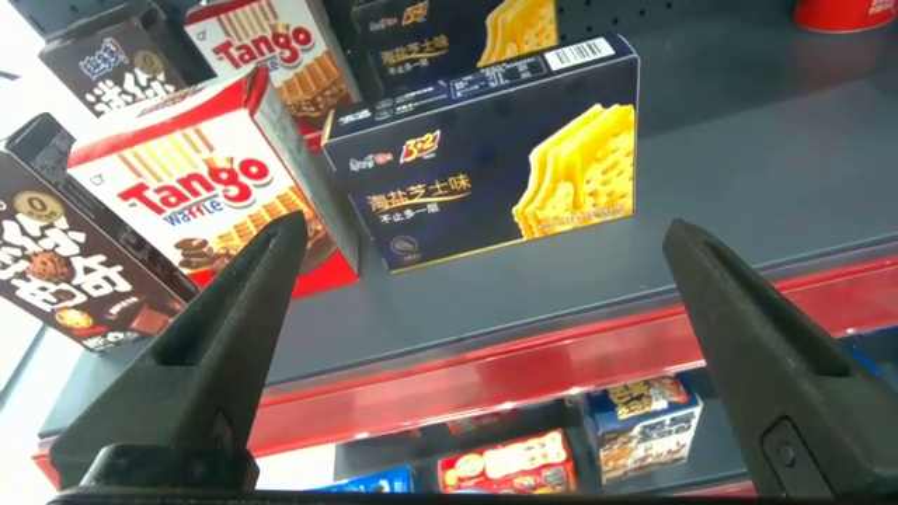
How wide must the gripper open to fit around the dark blue box at (483, 167)? Roughly is fine. Don't use digits.
One hundred five millimetres.
Distance of the dark blue box at (483, 167) relative to the wafer box at (184, 183)? Roughly is fine. Don't use digits.
One hundred fifty-four millimetres.
Please tell me how long the dark blue box at (483, 167) is. Roughly is fine. Don't use digits.
One hundred sixty millimetres.
